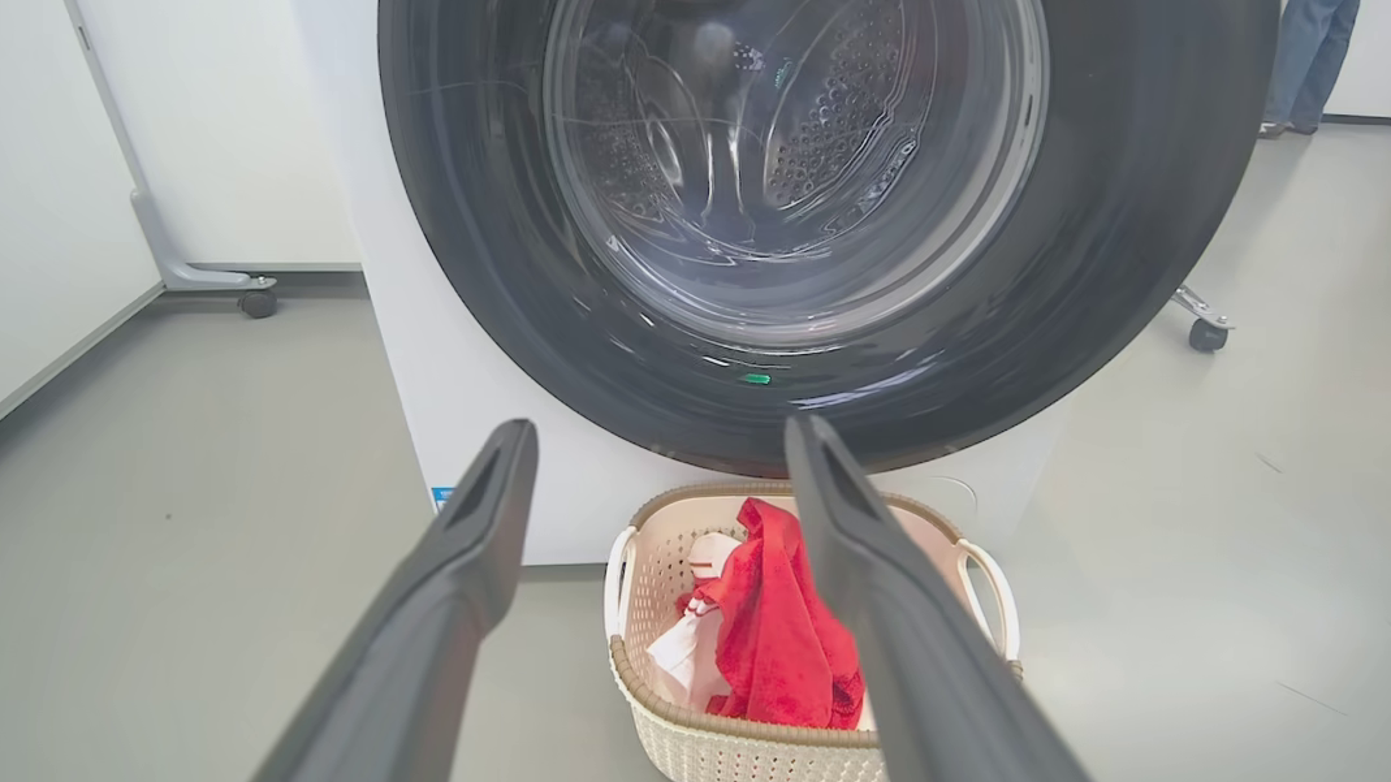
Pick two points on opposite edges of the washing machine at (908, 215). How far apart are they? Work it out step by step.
Real size ~ 49.7 cm
Endpoints: (351, 215), (1221, 215)
Size in the image = 1221 - 351 = 870 px
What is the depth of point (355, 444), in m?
0.765
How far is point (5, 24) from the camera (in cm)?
74.5
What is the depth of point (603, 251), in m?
0.448
